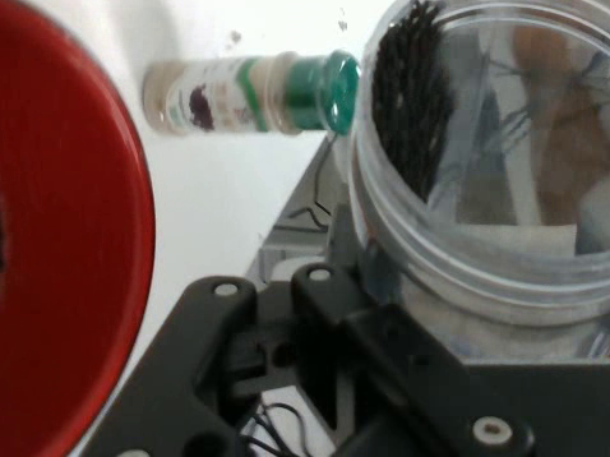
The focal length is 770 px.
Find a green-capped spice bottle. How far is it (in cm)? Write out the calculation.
Location: (286, 92)
Edge pixels: (251, 58), (251, 132)
Span in pixels = 132 - 58 = 74 px
Physical span ≈ 3.4 cm
Distance = focal length * physical span / span in pixels = 770 * 3.4 / 74 = 35.4 cm
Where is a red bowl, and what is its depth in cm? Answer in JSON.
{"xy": [54, 125], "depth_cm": 27.3}
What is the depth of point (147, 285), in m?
0.286
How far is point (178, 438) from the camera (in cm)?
10.2
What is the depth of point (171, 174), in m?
0.385
